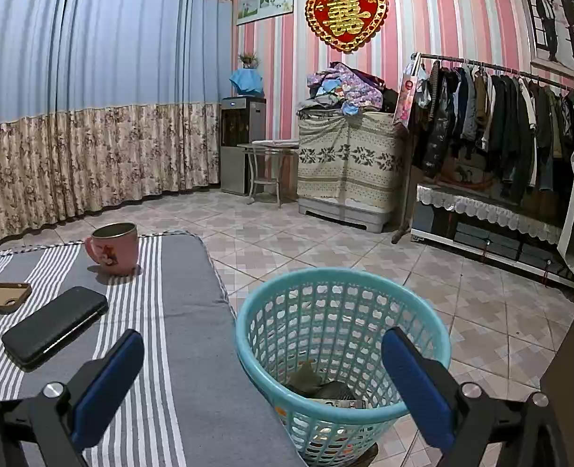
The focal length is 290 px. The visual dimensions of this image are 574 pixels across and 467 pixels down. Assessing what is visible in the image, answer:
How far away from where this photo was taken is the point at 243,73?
2640 millimetres

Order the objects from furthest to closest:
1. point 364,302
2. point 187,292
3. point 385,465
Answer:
point 385,465 > point 364,302 > point 187,292

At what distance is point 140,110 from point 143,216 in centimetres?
102.8

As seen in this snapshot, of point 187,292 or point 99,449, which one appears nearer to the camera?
point 99,449

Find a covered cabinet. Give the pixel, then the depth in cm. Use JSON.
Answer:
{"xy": [347, 166], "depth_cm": 203.1}

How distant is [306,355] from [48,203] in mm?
2410

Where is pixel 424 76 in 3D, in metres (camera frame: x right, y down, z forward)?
(0.915, -1.023, 1.540)

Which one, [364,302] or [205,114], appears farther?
[205,114]

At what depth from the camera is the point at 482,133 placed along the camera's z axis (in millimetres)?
1377

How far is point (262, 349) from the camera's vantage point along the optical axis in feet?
1.197

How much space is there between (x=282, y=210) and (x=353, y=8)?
6.603 feet

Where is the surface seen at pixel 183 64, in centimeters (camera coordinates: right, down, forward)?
(-100.0, -171.1, 242.5)

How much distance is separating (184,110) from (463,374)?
3.009 m

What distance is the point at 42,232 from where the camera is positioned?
1.735m

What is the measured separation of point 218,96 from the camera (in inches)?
113.55

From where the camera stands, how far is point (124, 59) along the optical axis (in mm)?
1954

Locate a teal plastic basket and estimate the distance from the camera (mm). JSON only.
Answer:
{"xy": [343, 312], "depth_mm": 429}

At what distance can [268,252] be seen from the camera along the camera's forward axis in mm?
1652

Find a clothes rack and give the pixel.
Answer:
(519, 124)

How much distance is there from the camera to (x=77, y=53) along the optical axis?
1574 mm
